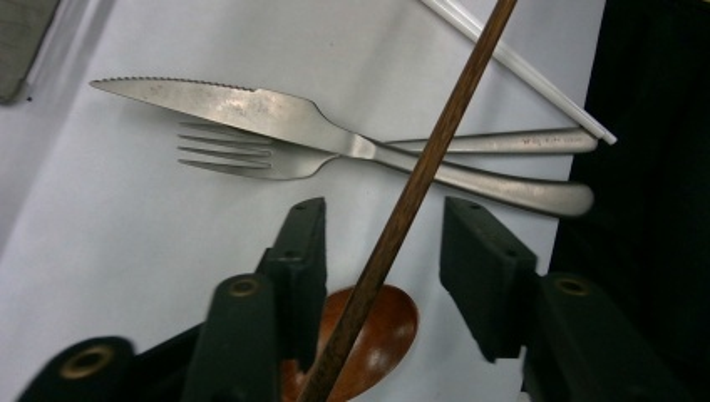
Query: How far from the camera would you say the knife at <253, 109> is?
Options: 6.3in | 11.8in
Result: 6.3in
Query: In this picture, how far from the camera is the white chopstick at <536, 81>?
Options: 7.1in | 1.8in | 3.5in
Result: 7.1in
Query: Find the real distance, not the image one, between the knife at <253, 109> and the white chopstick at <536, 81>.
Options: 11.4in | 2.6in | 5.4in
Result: 5.4in
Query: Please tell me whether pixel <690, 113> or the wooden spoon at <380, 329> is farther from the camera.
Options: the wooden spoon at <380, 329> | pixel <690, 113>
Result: pixel <690, 113>
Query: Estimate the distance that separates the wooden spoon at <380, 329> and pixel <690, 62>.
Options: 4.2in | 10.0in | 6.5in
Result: 10.0in
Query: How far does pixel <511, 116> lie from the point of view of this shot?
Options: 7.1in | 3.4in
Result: 7.1in
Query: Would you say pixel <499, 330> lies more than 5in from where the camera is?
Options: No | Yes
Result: No
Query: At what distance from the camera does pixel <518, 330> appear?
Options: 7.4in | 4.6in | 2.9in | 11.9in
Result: 2.9in
